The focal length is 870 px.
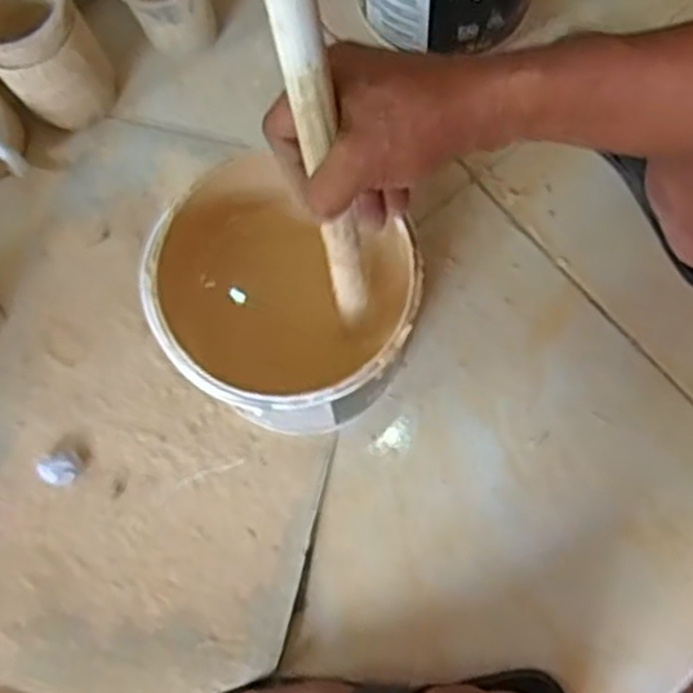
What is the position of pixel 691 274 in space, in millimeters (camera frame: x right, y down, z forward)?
(298, -64, 749)

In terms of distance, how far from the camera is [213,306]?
596mm

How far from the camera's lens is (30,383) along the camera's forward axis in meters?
0.761

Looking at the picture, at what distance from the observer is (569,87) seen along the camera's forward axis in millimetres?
393

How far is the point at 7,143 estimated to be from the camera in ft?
2.429

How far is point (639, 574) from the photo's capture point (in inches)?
28.04

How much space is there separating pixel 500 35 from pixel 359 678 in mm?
556

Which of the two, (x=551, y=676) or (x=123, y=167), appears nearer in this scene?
(x=551, y=676)

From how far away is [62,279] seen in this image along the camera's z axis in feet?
2.563

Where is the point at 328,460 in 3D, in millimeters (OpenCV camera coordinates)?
(-15, 89, 734)

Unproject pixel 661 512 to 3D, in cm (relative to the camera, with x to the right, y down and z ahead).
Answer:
(24.9, 12.7, 71.5)

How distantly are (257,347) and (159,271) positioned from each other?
0.085 m

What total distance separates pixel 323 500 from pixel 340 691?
13.6 centimetres

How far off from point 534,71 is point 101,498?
0.510 metres

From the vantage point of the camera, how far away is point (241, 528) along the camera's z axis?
2.365ft

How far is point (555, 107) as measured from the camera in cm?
40.0

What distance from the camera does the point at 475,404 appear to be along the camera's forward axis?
738 mm

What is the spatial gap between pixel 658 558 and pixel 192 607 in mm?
362

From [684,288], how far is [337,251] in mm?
368

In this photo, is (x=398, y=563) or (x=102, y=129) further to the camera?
(x=102, y=129)

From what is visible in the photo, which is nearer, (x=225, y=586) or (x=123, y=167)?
(x=225, y=586)
